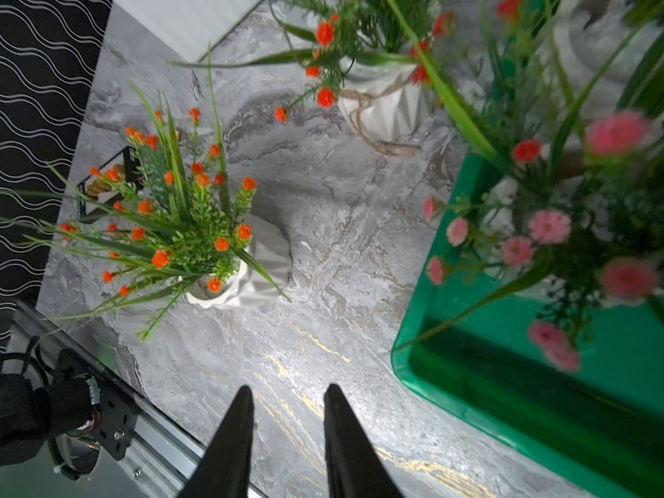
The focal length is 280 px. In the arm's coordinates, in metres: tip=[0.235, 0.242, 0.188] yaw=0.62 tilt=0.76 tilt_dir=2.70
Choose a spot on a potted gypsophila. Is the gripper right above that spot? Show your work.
Potted gypsophila: at (583, 232)
Where the gripper would land: (376, 340)
Error right in the image ≈ 0.099 m
Error up in the image ≈ 0.057 m
Image right, in the arm's axes = (cos(yaw), sin(yaw)) = (cos(0.62), sin(0.62)) = (0.814, 0.581)
Image up, in the arm's axes = (-sin(yaw), cos(yaw)) = (-0.581, 0.814)
Move = error right * image right + error up * image up = 0.099 * (0.814, 0.581) + 0.057 * (-0.581, 0.814) = (0.047, 0.104) m
Goal = tip + move = (0.235, 0.242) + (0.047, 0.104) = (0.282, 0.346) m
Length of the move = sqrt(0.047^2 + 0.104^2) = 0.114 m
Lined up (within 0.02 m)? 0.114 >= 0.02, so no
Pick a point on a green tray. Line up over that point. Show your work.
Green tray: at (608, 424)
Where the gripper would land: (376, 340)
Error right in the image ≈ 0.148 m
Error up in the image ≈ -0.042 m
Image right, in the arm's axes = (cos(yaw), sin(yaw)) = (cos(0.62), sin(0.62)) = (0.814, 0.581)
Image up, in the arm's axes = (-sin(yaw), cos(yaw)) = (-0.581, 0.814)
Move = error right * image right + error up * image up = 0.148 * (0.814, 0.581) + (-0.042) * (-0.581, 0.814) = (0.145, 0.052) m
Goal = tip + move = (0.235, 0.242) + (0.145, 0.052) = (0.380, 0.294) m
Length of the move = sqrt(0.145^2 + 0.052^2) = 0.154 m
Lined up to begin with (within 0.02 m)? 0.154 >= 0.02, so no
